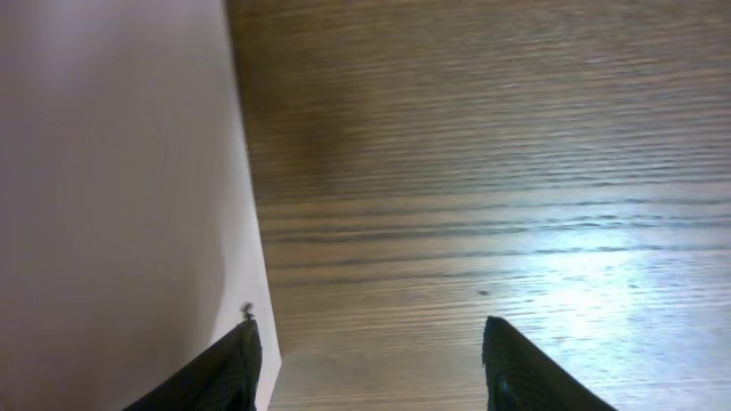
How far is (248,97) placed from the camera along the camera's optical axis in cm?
13.3

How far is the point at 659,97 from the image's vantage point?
0.129 m

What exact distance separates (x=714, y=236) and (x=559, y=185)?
0.068 m

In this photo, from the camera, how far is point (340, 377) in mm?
176

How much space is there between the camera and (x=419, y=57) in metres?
0.127

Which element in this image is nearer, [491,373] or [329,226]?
[491,373]

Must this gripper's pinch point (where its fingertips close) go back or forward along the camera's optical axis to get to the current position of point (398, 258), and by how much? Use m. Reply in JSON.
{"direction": "forward", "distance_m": 0.059}

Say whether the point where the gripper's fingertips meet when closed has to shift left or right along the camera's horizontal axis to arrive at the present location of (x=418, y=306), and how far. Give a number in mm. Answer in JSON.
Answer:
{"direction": "right", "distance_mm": 25}

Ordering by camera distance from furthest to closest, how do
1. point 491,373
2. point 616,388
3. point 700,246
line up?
point 616,388, point 700,246, point 491,373

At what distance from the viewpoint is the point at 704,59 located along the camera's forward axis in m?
0.124

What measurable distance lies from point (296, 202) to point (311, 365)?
0.082 meters

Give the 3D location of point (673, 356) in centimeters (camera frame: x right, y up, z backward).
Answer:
(14.1, -6.9, -16.7)

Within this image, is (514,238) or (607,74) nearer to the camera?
(607,74)

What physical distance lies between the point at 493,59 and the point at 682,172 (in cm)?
8.5

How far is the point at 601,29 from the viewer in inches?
4.81

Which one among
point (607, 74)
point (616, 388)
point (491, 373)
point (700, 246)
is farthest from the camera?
point (616, 388)

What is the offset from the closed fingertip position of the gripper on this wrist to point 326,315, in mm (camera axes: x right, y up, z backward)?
(-16, -15, -69)

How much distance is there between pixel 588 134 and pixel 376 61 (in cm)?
8.1

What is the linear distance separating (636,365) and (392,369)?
11.2cm

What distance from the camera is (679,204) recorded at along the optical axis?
142 mm

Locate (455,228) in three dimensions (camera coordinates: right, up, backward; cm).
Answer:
(3.7, -1.0, -14.8)

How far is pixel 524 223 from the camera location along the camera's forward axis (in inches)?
5.77

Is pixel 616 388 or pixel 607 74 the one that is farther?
pixel 616 388

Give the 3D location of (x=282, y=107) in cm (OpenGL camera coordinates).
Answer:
(-2.9, 3.5, -13.4)

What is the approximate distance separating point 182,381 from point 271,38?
10.8cm

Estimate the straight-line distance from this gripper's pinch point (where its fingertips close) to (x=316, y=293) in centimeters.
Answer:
6.8

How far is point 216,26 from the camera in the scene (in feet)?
0.400
